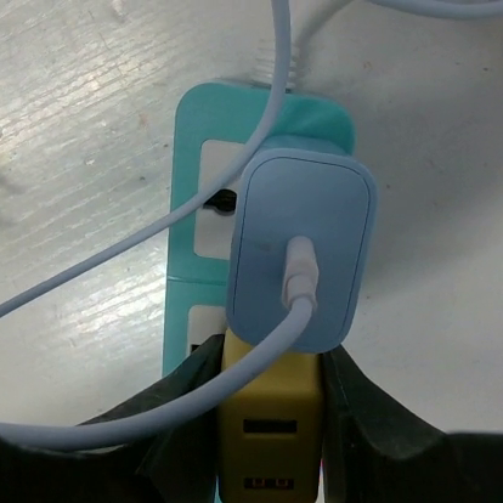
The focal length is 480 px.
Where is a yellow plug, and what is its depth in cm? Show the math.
Location: (270, 424)
Opposite edges: (219, 432), (321, 432)
Span in pixels = 321 - 219 = 102 px
Actual span ~ 2.3 cm
Distance = focal length * actual span / span in pixels = 480 * 2.3 / 102 = 10.8 cm
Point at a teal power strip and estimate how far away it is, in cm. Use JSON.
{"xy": [219, 114], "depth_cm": 12.9}
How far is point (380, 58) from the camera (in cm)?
13.9
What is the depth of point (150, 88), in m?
0.137
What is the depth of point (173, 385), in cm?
10.1
